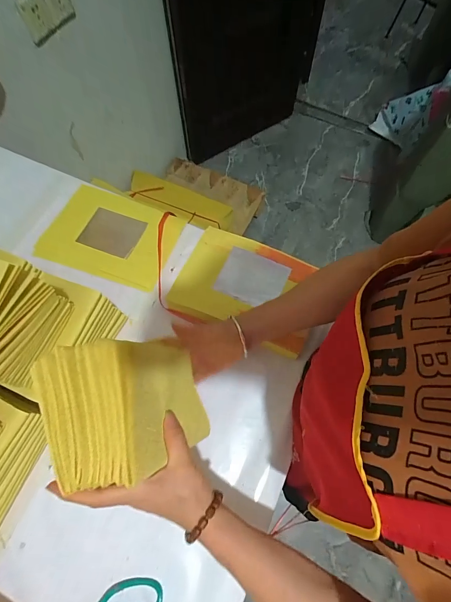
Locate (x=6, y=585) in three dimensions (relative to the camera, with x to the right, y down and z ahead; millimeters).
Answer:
(-266, 351, 371)

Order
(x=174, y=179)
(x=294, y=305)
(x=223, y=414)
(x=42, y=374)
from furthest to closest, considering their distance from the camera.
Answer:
(x=174, y=179) > (x=223, y=414) > (x=294, y=305) > (x=42, y=374)

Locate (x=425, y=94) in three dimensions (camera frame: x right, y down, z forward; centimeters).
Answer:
(119.3, -121.1, 179.0)

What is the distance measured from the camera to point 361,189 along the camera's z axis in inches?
74.77

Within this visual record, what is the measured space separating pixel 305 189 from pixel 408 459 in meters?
1.85

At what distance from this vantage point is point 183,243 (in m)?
0.56

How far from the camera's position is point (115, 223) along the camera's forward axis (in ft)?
1.94

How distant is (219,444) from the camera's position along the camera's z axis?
428 mm

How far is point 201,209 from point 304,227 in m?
0.66

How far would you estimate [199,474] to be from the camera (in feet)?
0.95

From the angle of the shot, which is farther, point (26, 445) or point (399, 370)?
point (26, 445)

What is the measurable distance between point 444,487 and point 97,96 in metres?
1.60

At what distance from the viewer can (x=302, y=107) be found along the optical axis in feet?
6.76

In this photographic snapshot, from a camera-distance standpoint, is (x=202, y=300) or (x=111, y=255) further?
(x=111, y=255)

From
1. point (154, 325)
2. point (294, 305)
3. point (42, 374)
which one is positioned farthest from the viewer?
point (154, 325)

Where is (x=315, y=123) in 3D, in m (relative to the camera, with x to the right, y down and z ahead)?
(0.616, -1.180, 2.069)

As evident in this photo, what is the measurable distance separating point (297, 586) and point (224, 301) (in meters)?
0.34

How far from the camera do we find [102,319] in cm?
44.2

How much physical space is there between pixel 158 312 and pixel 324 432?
35.2 cm

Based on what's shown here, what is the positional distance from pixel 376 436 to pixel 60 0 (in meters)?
1.26

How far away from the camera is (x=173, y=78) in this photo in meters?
1.64

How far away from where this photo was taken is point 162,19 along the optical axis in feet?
4.50

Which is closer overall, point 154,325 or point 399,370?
point 399,370
